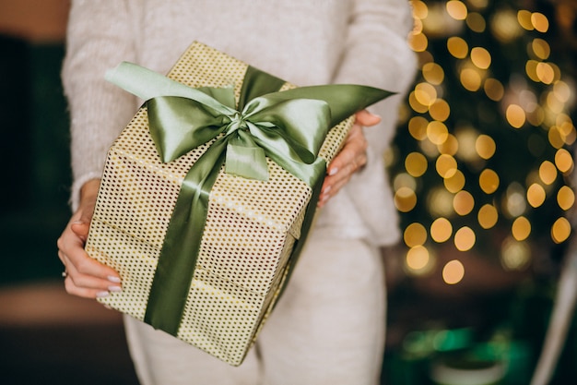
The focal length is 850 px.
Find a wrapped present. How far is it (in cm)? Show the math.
Position in the image: (213, 195)
Edge pixels: (160, 328), (263, 73)
Size in pixels = sqrt((263 - 160)^2 + (328 - 73)^2) = 275 px
Actual size ≈ 33.0 cm
Depth = focal length * actual size / size in pixels = 850 * 33.0 / 275 = 102.0 cm
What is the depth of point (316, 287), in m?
1.246
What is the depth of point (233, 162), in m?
0.993
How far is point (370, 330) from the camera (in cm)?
128.1
